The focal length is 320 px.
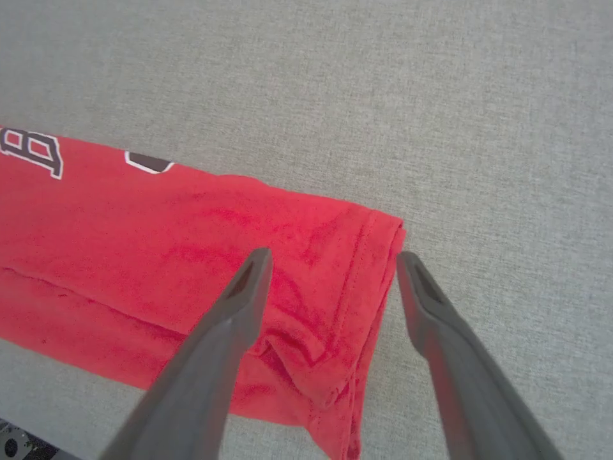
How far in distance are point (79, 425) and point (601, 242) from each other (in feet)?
1.067

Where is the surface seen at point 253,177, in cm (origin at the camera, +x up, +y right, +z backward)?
(3.2, -3.2, -19.5)

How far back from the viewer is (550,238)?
0.513 ft

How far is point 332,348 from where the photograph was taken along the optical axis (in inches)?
6.35

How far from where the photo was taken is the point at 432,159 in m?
0.176

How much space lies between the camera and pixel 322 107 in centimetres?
19.7

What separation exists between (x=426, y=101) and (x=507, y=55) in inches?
2.34

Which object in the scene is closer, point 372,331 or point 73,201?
point 372,331

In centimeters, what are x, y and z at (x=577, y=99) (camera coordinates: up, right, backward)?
(7.5, 15.7, -16.9)

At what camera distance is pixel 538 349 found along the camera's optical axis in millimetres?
150

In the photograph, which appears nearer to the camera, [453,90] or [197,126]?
[453,90]

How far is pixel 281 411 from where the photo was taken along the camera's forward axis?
171mm

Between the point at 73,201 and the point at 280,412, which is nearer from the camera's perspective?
the point at 280,412

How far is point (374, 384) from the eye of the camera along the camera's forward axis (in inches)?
6.45

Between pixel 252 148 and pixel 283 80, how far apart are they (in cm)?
5.2

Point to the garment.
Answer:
[136,243]

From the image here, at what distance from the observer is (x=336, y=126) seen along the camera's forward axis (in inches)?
7.57

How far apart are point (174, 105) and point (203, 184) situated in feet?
0.230
